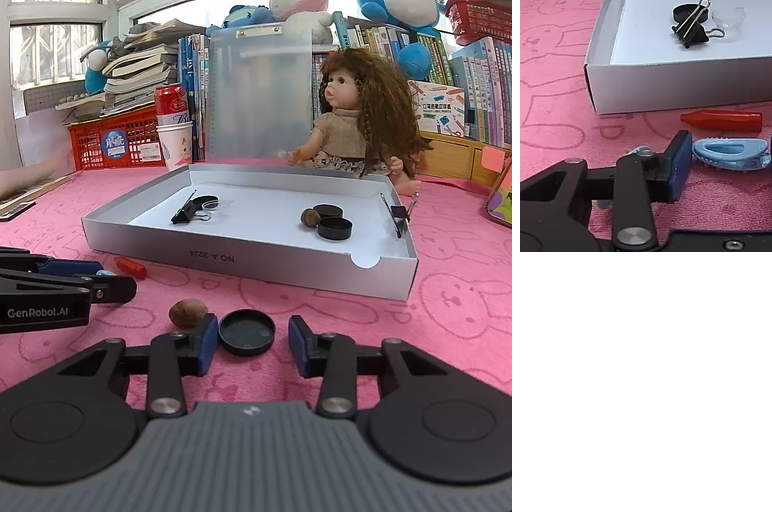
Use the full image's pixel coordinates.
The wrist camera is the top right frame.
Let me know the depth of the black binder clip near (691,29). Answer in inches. Approx. 10.3 in
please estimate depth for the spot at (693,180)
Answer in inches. Approx. 6.5 in
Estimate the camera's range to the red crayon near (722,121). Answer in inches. Approx. 7.2 in
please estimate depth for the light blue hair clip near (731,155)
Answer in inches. Approx. 6.0 in
